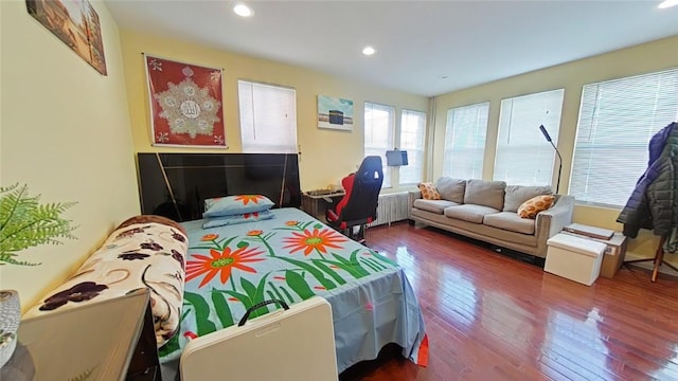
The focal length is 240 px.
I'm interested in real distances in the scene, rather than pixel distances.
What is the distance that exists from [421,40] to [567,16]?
122 centimetres

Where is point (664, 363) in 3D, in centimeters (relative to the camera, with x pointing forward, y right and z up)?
(150, 204, -109)

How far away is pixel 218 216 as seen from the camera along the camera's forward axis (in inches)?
102

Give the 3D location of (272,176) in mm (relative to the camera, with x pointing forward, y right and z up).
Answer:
(3209, -891, 192)

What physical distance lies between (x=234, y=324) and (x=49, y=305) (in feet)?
1.95

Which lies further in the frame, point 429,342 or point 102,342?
point 429,342

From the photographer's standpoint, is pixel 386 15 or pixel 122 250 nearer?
pixel 122 250

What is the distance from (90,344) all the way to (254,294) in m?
0.70

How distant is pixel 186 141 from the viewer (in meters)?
2.69

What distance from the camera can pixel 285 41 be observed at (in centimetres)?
256

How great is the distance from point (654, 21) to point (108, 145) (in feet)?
15.6

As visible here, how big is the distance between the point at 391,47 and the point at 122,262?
9.72ft

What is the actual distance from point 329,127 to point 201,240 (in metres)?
2.41

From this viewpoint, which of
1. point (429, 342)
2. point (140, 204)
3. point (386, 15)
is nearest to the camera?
point (429, 342)

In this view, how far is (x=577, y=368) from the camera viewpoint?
1.47 m

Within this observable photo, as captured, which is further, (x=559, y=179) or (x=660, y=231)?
(x=559, y=179)

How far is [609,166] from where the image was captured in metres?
2.93

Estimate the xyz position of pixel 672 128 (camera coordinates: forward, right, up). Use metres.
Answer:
(2.34, 3.27, 0.61)

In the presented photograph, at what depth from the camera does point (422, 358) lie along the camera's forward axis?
4.97 feet

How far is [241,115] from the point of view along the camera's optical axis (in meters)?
2.96

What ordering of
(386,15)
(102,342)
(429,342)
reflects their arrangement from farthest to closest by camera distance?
(386,15), (429,342), (102,342)

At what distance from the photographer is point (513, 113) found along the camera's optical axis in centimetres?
377

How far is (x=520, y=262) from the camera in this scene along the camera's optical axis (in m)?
2.92
